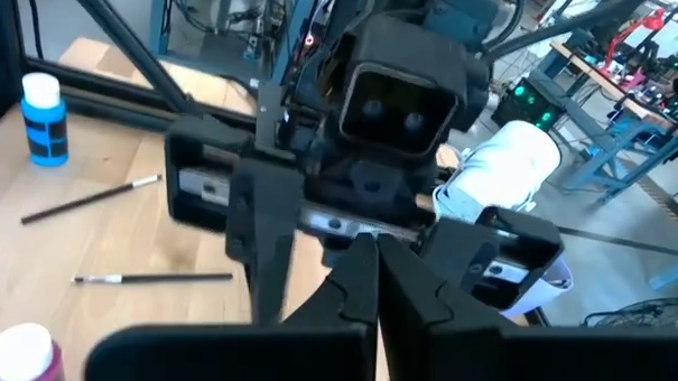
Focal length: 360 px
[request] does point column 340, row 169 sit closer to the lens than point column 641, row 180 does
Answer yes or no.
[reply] Yes
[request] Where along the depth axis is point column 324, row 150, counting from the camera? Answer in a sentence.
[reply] Measured from the camera, point column 324, row 150 is 163 mm away.
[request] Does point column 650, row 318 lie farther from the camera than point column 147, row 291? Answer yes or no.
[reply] Yes
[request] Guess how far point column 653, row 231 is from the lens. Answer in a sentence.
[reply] The camera sees point column 653, row 231 at a depth of 3292 mm.
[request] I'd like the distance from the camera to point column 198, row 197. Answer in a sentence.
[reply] The range from the camera to point column 198, row 197 is 174 mm.
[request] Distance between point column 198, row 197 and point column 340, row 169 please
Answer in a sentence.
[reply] Measured in 3D, the distance from point column 198, row 197 to point column 340, row 169 is 69 mm.
